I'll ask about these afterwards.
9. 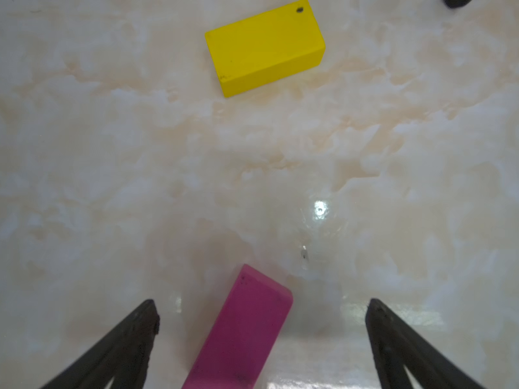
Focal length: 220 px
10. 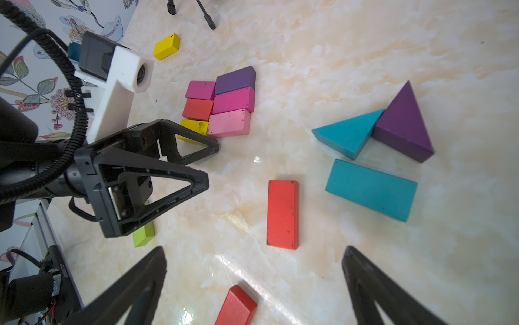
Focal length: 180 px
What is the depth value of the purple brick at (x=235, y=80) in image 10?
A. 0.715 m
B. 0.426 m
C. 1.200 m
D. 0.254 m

D

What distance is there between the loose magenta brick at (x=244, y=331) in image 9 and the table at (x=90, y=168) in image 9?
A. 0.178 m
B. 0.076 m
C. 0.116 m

C

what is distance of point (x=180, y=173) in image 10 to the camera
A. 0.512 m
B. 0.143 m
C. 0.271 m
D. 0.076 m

B

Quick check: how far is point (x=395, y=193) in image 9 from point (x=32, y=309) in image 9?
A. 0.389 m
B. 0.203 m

B

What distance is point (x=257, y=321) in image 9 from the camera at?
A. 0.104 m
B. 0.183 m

A

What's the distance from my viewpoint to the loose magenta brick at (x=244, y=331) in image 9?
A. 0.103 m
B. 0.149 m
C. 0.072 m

A

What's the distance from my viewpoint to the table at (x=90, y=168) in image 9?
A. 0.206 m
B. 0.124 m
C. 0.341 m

B

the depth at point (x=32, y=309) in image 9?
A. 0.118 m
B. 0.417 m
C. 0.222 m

A

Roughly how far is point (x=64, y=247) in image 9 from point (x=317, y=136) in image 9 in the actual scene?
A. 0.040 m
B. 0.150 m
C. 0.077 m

B

